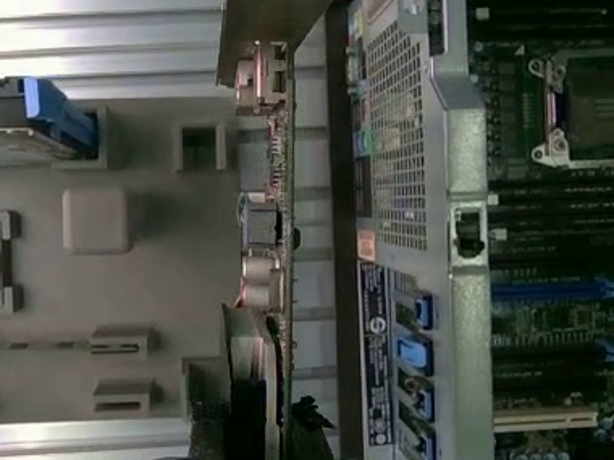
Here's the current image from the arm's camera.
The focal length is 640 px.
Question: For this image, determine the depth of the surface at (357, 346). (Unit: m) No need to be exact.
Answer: 0.42

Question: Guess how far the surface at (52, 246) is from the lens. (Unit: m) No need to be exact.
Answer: 0.39

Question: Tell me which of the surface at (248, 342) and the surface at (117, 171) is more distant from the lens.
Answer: surface at (117, 171)

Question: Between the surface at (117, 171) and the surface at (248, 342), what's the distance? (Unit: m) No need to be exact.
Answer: 0.29

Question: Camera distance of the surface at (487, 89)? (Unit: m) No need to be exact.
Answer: 0.42

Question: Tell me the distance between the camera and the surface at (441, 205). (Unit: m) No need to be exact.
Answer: 0.27

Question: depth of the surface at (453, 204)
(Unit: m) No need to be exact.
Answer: 0.26

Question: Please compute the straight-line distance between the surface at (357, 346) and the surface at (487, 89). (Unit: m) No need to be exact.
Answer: 0.18

